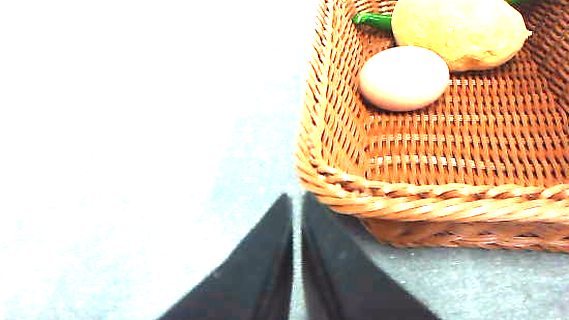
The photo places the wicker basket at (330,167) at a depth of 21.0 centimetres.
